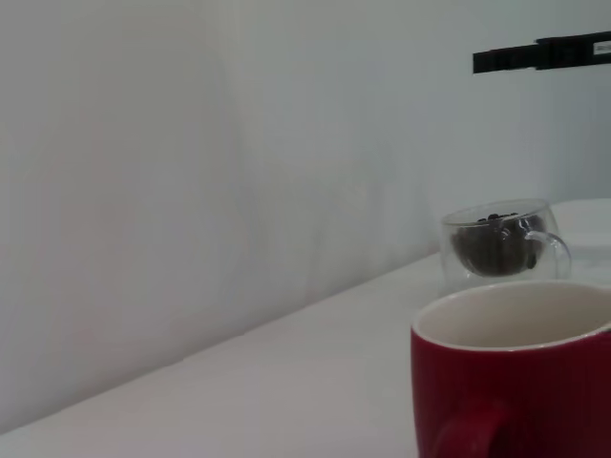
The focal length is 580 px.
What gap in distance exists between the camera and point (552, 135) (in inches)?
34.01

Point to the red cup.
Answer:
(516,383)

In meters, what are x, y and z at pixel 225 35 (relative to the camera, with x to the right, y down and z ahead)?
(-0.070, -0.188, 0.562)

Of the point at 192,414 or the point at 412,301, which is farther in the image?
the point at 412,301

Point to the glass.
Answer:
(496,246)

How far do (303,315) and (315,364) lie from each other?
0.14 meters

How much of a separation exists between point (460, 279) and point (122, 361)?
311 millimetres

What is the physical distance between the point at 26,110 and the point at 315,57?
0.969 feet

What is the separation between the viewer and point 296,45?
609 mm

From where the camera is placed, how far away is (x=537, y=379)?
19.9cm

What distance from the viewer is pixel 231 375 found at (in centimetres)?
49.4

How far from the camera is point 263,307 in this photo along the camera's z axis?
2.001 feet

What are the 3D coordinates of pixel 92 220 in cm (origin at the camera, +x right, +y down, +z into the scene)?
(-17.8, -0.9, 50.4)

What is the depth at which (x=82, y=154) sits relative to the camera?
49.4cm

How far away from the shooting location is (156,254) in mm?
539

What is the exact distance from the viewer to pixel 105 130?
504 mm

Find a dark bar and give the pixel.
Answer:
(544, 53)

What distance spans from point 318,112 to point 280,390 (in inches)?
12.38

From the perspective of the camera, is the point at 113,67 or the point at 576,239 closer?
the point at 113,67
